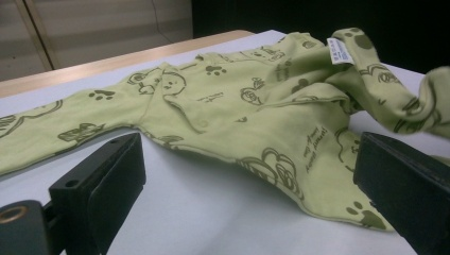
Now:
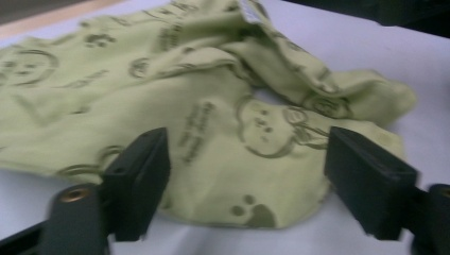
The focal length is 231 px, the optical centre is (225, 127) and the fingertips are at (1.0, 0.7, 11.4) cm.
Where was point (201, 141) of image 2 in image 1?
[315, 156]
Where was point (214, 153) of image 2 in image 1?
[325, 167]
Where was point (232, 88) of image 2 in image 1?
[337, 119]
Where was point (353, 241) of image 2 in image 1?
out of view
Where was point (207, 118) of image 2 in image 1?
[320, 139]
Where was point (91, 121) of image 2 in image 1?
[252, 128]
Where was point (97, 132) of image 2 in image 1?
[258, 136]
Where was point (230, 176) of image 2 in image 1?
[338, 186]
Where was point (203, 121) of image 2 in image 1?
[317, 141]
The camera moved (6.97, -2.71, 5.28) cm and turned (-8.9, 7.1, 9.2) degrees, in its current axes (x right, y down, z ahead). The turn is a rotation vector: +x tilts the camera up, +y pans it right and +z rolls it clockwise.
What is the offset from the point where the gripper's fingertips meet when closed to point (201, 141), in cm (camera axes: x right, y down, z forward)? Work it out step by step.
Match in image 1: (315, 156)
Lens distortion: small
With the camera's turn undone = (315, 156) rotated by (8.9, -7.1, -9.2) degrees = (284, 108)
Disparity in x = 284 − 201 = 83 px
Pixels from centre = 284 − 225 = 59 px
Depth = (focal length × move right − pixels from centre × move ahead) ÷ disparity = (231 × 6.97 − 59 × 5.28) ÷ 83 = (1610.07 − 311.52) ÷ 83 = 1298.55 ÷ 83 = 15.6 cm
Right of the camera = (x − centre x) × depth ÷ focal length = (201 − 225) × 15.6 ÷ 231 = -1.6 cm
Down from the camera = (y − centre y) × depth ÷ focal length = (141 − 127) × 15.6 ÷ 231 = 0.9 cm
Offset = (right, down, depth) − fingertips = (-1.6, 0.9, 15.6) − (1.0, 0.7, 11.4) = (-2.6, 0.2, 4.2) cm
Between the fingers? no
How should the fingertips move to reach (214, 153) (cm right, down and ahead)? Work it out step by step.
Match in image 1: (325, 167)
Lens distortion: small
With the camera's turn undone = (325, 167) rotated by (8.9, -7.1, -9.2) degrees = (294, 117)
Disparity in x = 294 − 214 = 80 px
Pixels from centre = 294 − 225 = 69 px
Depth = (focal length × move right − pixels from centre × move ahead) ÷ disparity = (231 × 6.97 − 69 × 5.28) ÷ 80 = (1610.07 − 364.32) ÷ 80 = 1245.75 ÷ 80 = 15.6 cm
Right of the camera = (x − centre x) × depth ÷ focal length = (214 − 225) × 15.6 ÷ 231 = -0.7 cm
Down from the camera = (y − centre y) × depth ÷ focal length = (153 − 127) × 15.6 ÷ 231 = 1.8 cm
Offset = (right, down, depth) − fingertips = (-0.7, 1.8, 15.6) − (1.0, 0.7, 11.4) = (-1.7, 1.1, 4.2) cm
Between the fingers? no
